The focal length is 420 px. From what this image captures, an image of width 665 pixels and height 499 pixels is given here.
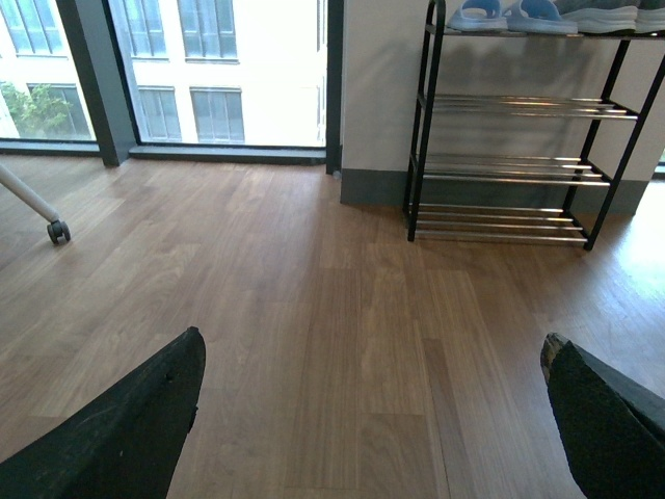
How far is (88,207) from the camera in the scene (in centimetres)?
133.2

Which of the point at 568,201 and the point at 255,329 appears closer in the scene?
the point at 255,329

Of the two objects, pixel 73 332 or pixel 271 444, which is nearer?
pixel 271 444

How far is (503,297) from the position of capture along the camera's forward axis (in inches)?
35.44

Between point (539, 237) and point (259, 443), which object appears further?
point (539, 237)

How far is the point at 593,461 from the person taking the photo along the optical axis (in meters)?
0.080

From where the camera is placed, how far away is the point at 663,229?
3.801 ft

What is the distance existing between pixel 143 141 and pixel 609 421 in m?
2.096

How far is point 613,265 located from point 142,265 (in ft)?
3.802

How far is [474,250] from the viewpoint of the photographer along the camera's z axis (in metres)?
1.071

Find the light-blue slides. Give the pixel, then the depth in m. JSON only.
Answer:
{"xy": [514, 16], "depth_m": 0.859}

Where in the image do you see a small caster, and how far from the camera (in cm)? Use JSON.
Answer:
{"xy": [57, 230], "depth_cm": 115.2}

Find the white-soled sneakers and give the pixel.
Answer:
(603, 16)

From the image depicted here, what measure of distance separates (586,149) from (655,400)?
1.406 meters

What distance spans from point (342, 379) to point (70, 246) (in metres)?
0.866

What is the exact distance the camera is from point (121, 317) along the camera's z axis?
33.52 inches

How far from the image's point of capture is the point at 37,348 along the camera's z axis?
774mm

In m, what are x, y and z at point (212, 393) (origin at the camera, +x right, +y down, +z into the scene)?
(-0.199, 0.230, 0.689)

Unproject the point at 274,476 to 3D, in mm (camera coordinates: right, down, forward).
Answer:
(-80, 309, 575)

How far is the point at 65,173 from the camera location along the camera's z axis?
1610mm
